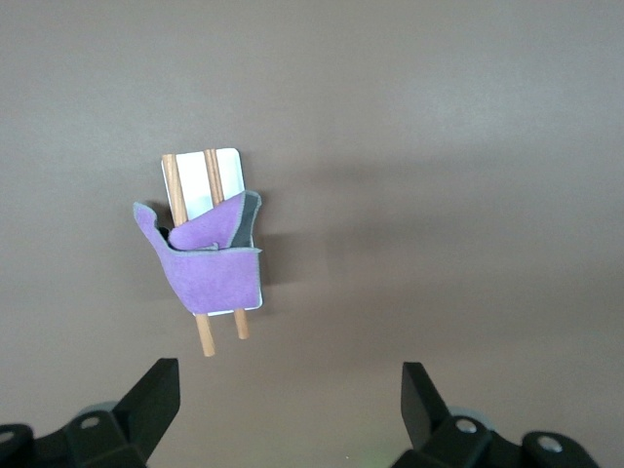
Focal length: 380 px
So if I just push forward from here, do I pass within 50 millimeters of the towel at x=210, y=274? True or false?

False.

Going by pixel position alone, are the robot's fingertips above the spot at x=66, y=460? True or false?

True.

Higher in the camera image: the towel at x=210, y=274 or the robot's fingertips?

The towel at x=210, y=274.

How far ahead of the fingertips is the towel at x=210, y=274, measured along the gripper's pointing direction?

10.1 inches.

